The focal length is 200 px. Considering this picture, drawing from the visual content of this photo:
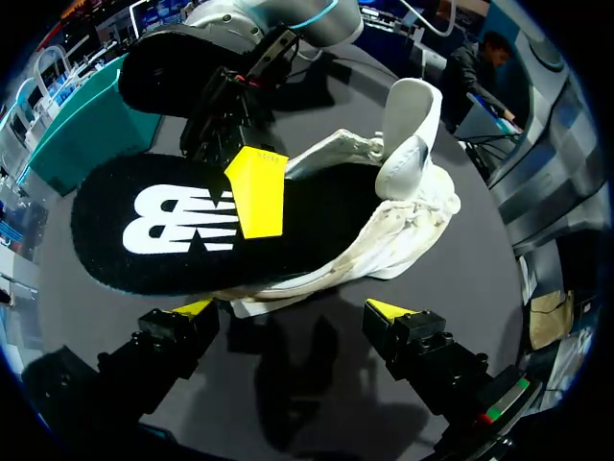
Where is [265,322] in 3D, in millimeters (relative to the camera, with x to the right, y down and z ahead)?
(-33, 86, 174)

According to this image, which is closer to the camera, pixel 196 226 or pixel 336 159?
pixel 196 226

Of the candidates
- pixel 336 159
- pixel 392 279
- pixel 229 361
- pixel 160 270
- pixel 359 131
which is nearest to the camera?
pixel 160 270

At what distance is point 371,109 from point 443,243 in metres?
0.27

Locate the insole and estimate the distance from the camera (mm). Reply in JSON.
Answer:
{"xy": [174, 231], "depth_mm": 59}

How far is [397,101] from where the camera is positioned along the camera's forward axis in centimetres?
9.4

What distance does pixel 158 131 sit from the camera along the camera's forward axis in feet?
0.86

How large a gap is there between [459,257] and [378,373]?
0.18 m

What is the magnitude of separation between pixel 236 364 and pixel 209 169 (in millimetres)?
172

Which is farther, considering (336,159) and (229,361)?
(229,361)

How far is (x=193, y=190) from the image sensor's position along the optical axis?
7.0 cm

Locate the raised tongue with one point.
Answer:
(408,126)

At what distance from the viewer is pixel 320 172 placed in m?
0.14

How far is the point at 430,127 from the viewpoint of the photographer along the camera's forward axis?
69 mm

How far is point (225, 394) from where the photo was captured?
140mm

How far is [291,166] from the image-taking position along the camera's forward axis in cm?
13.1

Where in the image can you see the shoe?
[403,221]

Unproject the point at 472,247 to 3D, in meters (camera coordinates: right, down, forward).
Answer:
(0.253, 0.025, 0.219)

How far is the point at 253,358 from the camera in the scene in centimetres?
15.9

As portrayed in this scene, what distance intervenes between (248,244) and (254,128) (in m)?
0.05
